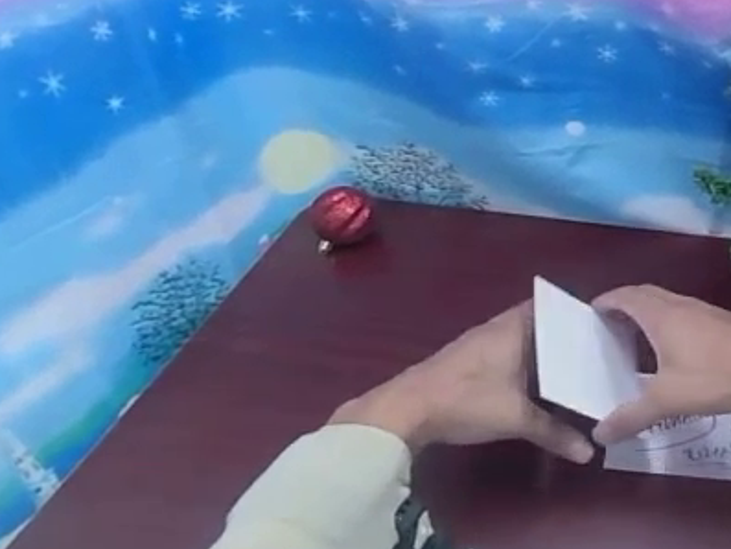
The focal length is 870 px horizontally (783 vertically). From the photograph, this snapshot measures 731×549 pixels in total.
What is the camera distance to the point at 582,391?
20.23 inches

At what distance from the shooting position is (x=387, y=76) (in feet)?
2.482

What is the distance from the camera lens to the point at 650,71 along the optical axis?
659mm

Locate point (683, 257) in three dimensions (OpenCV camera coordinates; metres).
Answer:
(0.274, -0.012, 0.738)

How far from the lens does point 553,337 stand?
518 millimetres

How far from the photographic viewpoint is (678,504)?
562mm

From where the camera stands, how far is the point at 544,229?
81.3cm

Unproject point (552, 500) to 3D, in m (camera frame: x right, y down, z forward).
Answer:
(0.122, 0.169, 0.594)

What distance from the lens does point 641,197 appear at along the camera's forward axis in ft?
2.416

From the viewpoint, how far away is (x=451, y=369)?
0.515m

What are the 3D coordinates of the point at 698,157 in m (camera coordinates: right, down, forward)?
(0.273, -0.107, 0.692)

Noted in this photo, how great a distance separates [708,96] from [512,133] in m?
0.169

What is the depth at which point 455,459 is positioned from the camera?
64.7 cm
